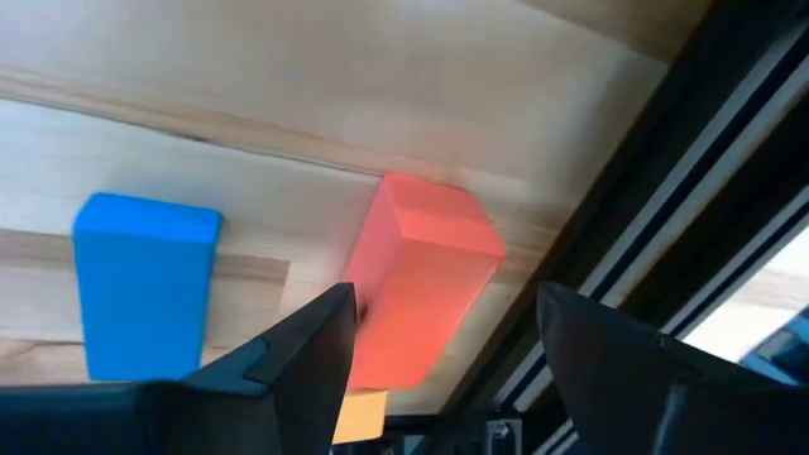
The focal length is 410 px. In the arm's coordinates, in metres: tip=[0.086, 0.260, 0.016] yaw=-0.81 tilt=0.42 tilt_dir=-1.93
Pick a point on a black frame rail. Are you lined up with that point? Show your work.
Black frame rail: pixel (657, 228)
Going straight down, the gripper lands at: (451, 298)
Error right in the image ~ 0.067 m
Error up in the image ~ 0.004 m
Image right, in the arm's axes = (cos(yaw), sin(yaw)) = (cos(-0.81), sin(-0.81)) = (0.689, -0.724)
Image up, in the arm's axes = (-sin(yaw), cos(yaw)) = (0.724, 0.689)
Move = error right * image right + error up * image up = 0.067 * (0.689, -0.724) + 0.004 * (0.724, 0.689) = (0.049, -0.046) m
Target = tip + move = (0.086, 0.260) + (0.049, -0.046) = (0.135, 0.214) m
Length of the move = sqrt(0.049**2 + (-0.046)**2) = 0.067 m
Lined up (within 0.02 m)? 0.067 >= 0.02, so no
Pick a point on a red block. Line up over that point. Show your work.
Red block: pixel (417, 278)
Going straight down, the gripper lands at: (451, 298)
Error right in the image ~ -0.009 m
Error up in the image ~ 0.009 m
Image right, in the arm's axes = (cos(yaw), sin(yaw)) = (cos(-0.81), sin(-0.81)) = (0.689, -0.724)
Image up, in the arm's axes = (-sin(yaw), cos(yaw)) = (0.724, 0.689)
Move = error right * image right + error up * image up = -0.009 * (0.689, -0.724) + 0.009 * (0.724, 0.689) = (0.000, 0.013) m
Target = tip + move = (0.086, 0.260) + (0.000, 0.013) = (0.086, 0.273) m
Length of the move = sqrt(0.000**2 + 0.013**2) = 0.013 m
Lined up before moving (within 0.02 m)? 0.013 < 0.02, so yes
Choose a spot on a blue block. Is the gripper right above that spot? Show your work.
Blue block: pixel (144, 285)
Going straight down, the gripper lands at: (451, 298)
Error right in the image ~ -0.076 m
Error up in the image ~ 0.009 m
Image right, in the arm's axes = (cos(yaw), sin(yaw)) = (cos(-0.81), sin(-0.81)) = (0.689, -0.724)
Image up, in the arm's axes = (-sin(yaw), cos(yaw)) = (0.724, 0.689)
Move = error right * image right + error up * image up = -0.076 * (0.689, -0.724) + 0.009 * (0.724, 0.689) = (-0.046, 0.061) m
Target = tip + move = (0.086, 0.260) + (-0.046, 0.061) = (0.040, 0.321) m
Length of the move = sqrt((-0.046)**2 + 0.061**2) = 0.076 m
Lined up (within 0.02 m)? 0.076 >= 0.02, so no
